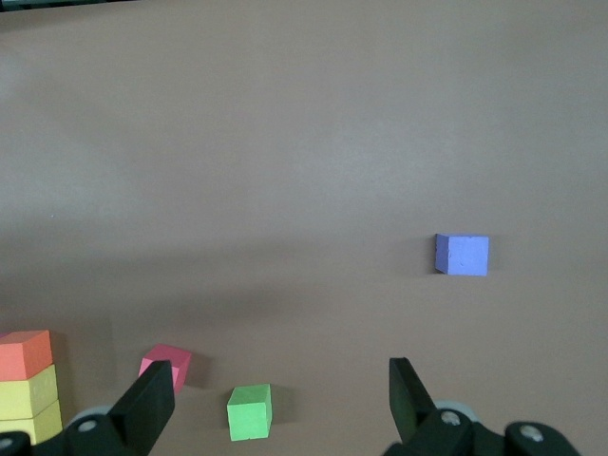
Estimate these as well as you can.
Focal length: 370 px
I need to move sideways to line up with the purple cube at (463, 254), and the move is 0.245 m to the right.
The purple cube at (463, 254) lies ahead of the gripper tips, along the gripper axis, by 0.373 m.
